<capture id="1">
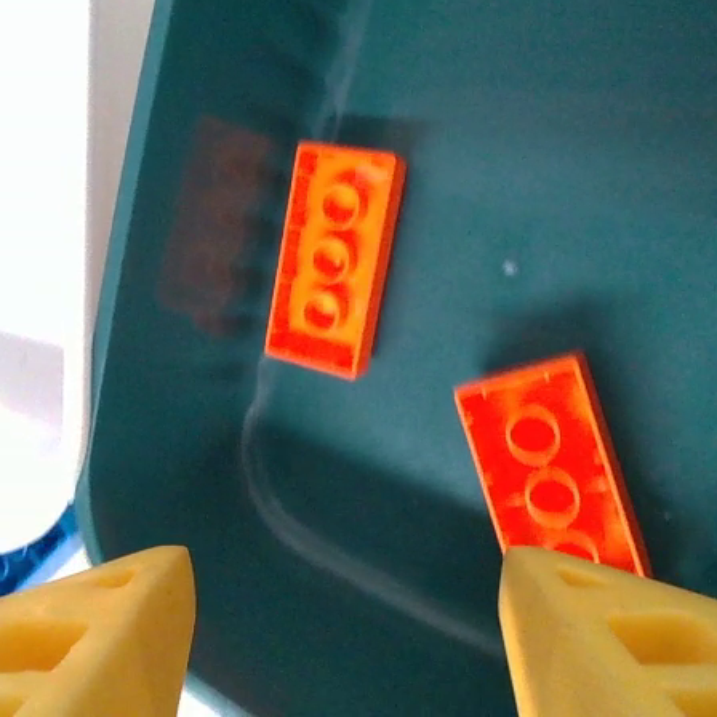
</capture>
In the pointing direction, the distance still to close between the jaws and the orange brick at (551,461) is 5.8 cm.
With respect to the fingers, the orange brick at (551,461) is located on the right.
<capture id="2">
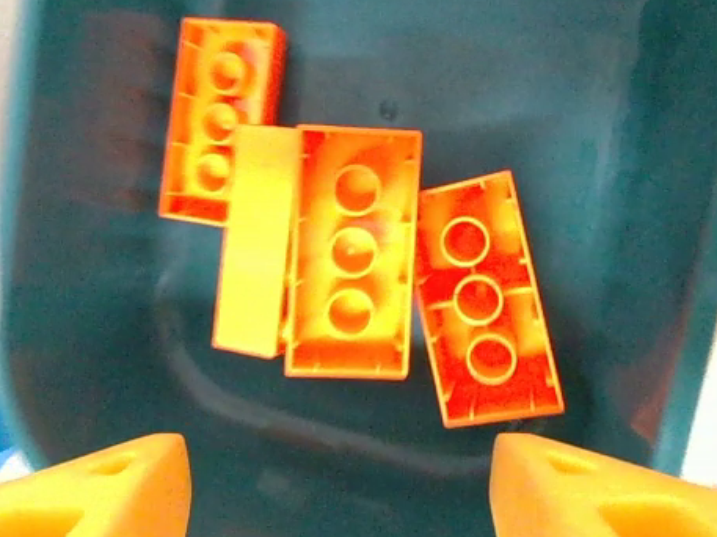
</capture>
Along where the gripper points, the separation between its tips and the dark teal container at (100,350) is 8.5 cm.
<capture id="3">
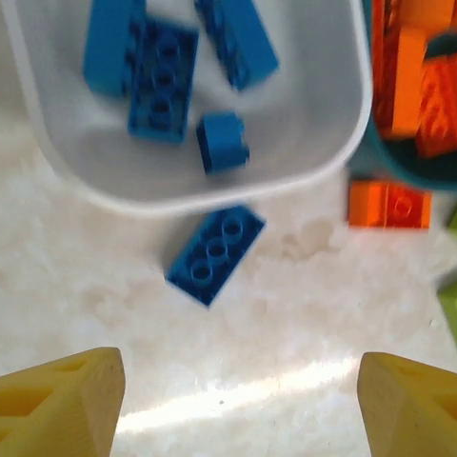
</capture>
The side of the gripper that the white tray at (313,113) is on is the right.
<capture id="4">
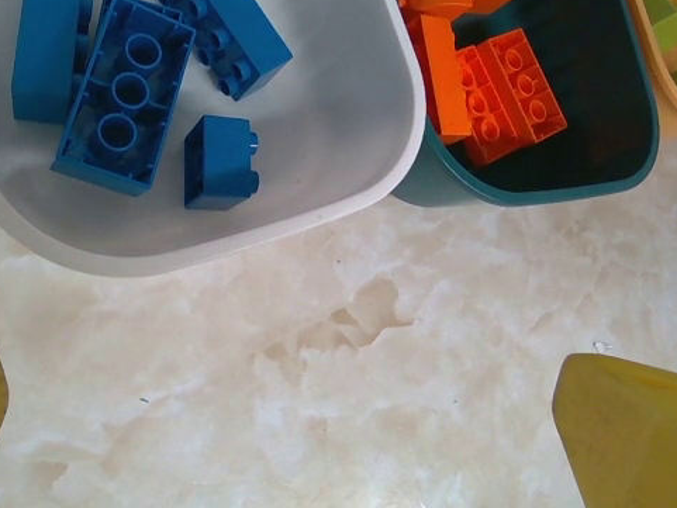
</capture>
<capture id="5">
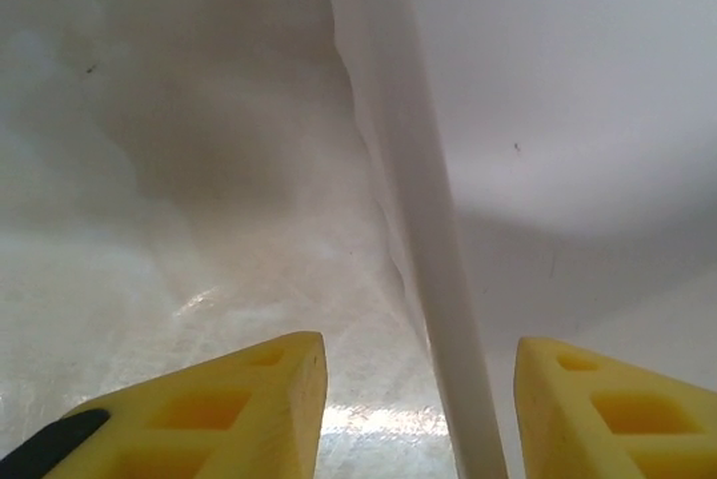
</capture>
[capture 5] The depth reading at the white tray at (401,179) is 12.5 cm.
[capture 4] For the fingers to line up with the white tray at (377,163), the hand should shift 3.8 cm right.
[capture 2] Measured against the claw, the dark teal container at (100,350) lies left.
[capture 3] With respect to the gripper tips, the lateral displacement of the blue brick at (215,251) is 1.6 cm left.
